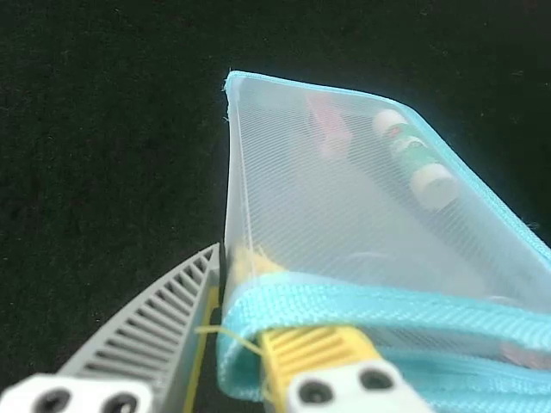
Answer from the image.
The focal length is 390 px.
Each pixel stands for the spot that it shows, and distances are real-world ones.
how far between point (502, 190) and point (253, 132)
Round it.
17 centimetres.
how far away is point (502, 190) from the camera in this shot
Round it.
27 centimetres.
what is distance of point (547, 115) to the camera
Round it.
30 centimetres.
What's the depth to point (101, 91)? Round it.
27 centimetres.
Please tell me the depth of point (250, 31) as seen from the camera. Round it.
31 centimetres.
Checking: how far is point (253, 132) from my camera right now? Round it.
26 centimetres.
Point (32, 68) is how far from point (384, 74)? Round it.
26 centimetres.
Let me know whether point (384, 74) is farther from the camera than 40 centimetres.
Nope.
